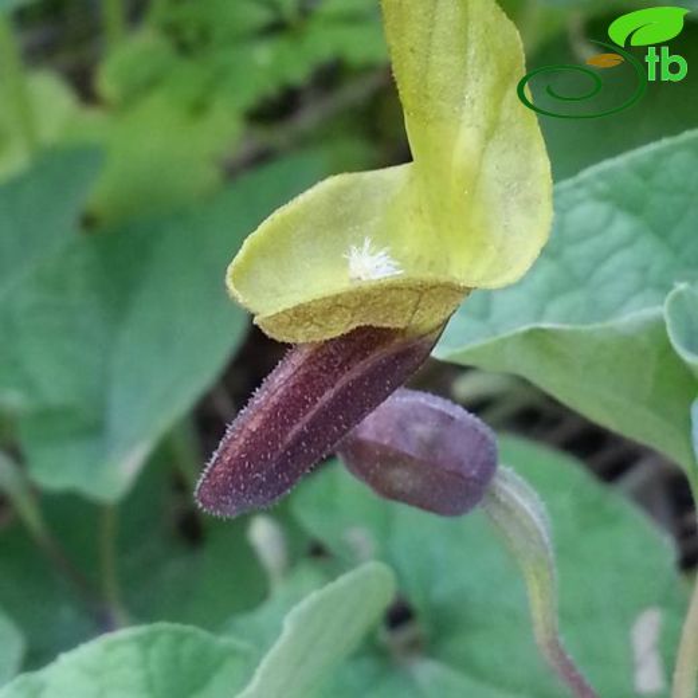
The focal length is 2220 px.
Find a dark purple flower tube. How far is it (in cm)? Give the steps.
Position in the image: (306, 414)
Endpoints: (202, 505), (440, 328)
Span in pixels = √((440 - 202)² + (505 - 328)²) = 297 px
Actual span ≈ 2.1 cm
Depth = focal length × actual span / span in pixels = 2220 × 2.1 / 297 = 15.7 cm
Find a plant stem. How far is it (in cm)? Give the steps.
Position in the image: (112, 567)
Endpoints: (106, 505), (116, 627)
Span in pixels = √((116 - 106)² + (627 - 505)²) = 122 px
Actual span ≈ 1.4 cm
Depth = focal length × actual span / span in pixels = 2220 × 1.4 / 122 = 25.5 cm
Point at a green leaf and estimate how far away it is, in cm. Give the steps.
Position in the image: (493, 584)
Endpoints: (300, 520), (683, 608)
Span in pixels = √((683 - 300)² + (608 - 520)²) = 393 px
Actual span ≈ 3.9 cm
Depth = focal length × actual span / span in pixels = 2220 × 3.9 / 393 = 22.0 cm
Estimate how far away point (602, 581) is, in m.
0.21
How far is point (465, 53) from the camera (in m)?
0.15
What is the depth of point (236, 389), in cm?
28.9
